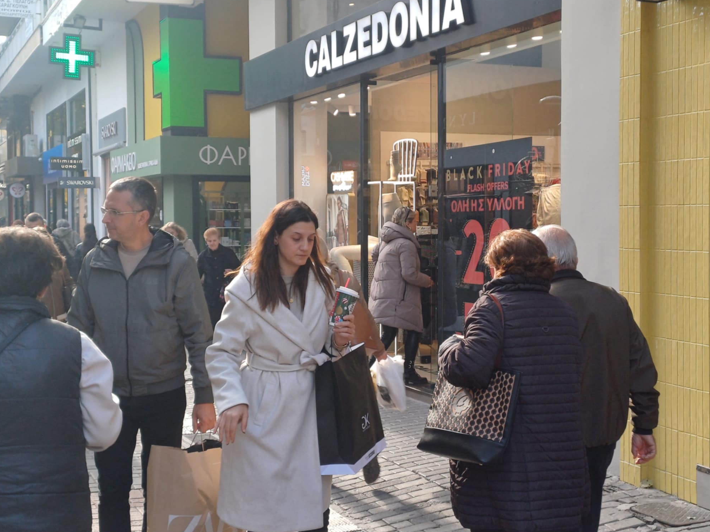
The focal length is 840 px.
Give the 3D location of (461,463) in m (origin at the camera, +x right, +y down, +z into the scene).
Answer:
(0.40, 0.74, 3.13)

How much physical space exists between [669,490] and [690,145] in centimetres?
220

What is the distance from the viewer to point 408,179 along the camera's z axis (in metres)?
9.38

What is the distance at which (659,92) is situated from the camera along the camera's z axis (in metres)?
5.41

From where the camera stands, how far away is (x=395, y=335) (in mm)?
9151

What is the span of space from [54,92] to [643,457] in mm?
32530

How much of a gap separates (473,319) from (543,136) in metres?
4.52

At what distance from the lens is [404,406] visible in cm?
431

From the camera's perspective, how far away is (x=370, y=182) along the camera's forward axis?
1011 cm

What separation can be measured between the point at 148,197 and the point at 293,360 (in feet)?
3.98

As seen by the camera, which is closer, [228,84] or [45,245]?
[45,245]

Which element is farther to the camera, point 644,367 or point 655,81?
point 655,81

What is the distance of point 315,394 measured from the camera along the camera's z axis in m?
3.50

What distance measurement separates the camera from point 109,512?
4.00 metres

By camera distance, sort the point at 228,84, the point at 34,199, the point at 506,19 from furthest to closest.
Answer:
the point at 34,199
the point at 228,84
the point at 506,19

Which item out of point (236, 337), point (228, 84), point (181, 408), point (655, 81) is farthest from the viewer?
point (228, 84)

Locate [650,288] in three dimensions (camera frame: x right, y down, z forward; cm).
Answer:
(193, 15, 548)

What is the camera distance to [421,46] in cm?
848

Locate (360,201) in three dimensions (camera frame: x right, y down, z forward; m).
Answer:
(0.07, -0.79, 10.32)

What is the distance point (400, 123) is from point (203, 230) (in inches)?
355

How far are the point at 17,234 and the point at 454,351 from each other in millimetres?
1586

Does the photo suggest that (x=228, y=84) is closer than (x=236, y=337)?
No

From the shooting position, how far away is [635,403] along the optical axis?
11.9 feet
